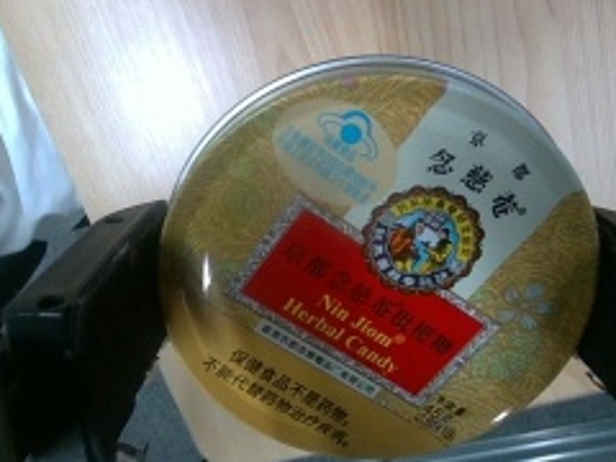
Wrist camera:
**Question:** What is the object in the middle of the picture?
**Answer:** A round herbal candy tin

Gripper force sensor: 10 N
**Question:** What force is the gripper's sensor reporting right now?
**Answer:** 10 N

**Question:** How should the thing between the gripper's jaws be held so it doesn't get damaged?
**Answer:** Grip it gently by its rim so the thin metal doesn't dent.

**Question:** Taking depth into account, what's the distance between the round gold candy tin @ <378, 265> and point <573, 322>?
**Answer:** It's about 0.033 metres.

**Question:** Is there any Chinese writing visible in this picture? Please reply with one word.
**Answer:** Yes

